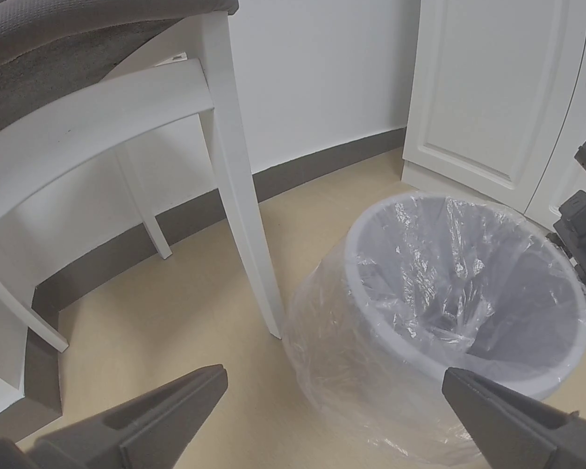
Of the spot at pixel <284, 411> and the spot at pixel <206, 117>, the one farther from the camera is the spot at pixel <284, 411>.
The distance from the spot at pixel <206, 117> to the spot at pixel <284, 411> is 362 mm.
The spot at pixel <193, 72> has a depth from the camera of 147 mm.
